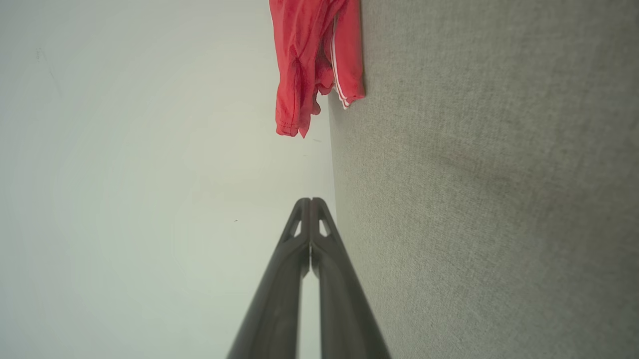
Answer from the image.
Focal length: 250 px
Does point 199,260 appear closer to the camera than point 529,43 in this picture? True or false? False
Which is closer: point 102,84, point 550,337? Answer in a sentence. Point 550,337 is in front.
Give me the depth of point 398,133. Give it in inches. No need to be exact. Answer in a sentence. The camera is 7 inches from point 398,133.
